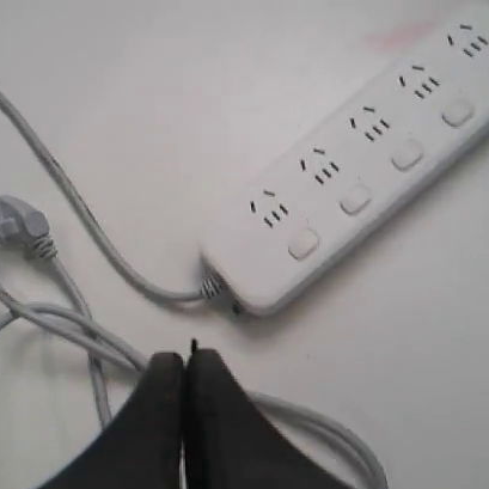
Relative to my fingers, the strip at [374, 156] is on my right.
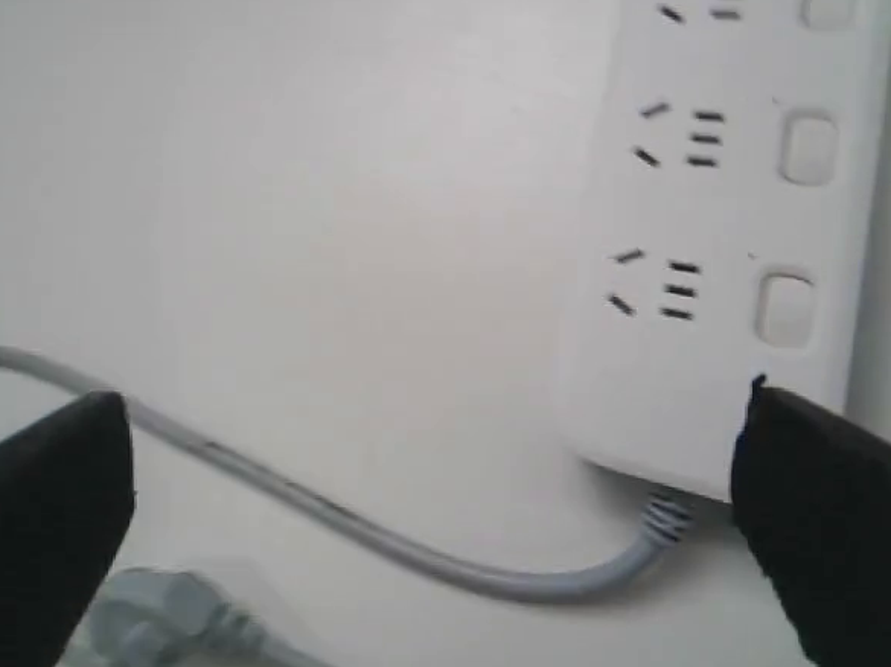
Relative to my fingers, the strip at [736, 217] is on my right.
